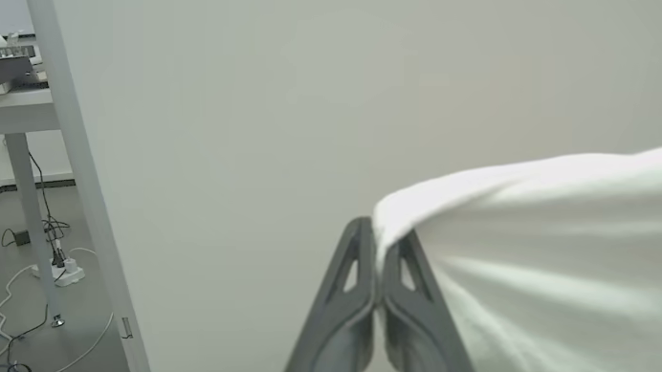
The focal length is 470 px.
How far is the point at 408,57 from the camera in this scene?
0.536 metres

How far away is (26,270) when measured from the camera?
1.905 metres

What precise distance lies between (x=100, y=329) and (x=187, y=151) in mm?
1138

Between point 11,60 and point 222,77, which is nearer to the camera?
point 222,77

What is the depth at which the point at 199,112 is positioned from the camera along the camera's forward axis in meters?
0.554

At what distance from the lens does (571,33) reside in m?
0.530

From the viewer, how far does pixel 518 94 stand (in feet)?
1.803

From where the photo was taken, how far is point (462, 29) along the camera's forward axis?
20.75 inches

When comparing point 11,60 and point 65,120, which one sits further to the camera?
point 11,60

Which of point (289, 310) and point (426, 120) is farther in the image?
point (289, 310)

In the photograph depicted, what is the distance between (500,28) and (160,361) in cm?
62.8

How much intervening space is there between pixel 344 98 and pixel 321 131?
0.047m

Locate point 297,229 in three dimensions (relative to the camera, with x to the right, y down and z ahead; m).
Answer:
(-0.041, 0.055, 0.599)

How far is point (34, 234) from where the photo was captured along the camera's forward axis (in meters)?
1.454

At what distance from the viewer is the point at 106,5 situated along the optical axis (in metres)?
0.514

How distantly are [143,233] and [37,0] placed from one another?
11.11 inches

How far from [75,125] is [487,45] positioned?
486 millimetres

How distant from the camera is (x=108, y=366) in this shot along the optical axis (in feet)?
4.180

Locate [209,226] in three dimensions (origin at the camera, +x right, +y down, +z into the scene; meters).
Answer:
(-0.154, 0.051, 0.599)

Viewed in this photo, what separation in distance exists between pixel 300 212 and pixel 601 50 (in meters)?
0.410

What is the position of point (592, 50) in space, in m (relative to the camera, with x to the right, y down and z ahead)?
(0.308, -0.161, 0.535)
